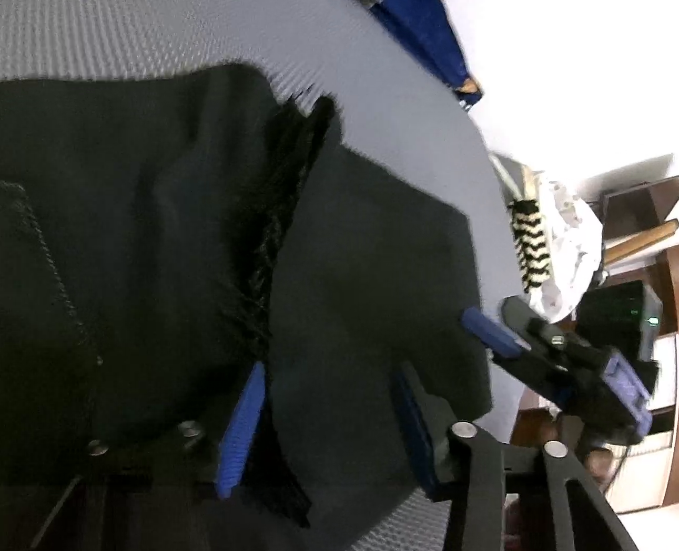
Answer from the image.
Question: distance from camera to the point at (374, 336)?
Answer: Around 0.176m

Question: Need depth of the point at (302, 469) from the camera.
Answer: Around 0.121m

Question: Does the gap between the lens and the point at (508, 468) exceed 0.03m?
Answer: Yes

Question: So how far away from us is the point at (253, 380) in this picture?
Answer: Around 0.100m

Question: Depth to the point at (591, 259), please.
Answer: Around 1.205m

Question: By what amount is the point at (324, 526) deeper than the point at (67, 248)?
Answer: Around 0.046m

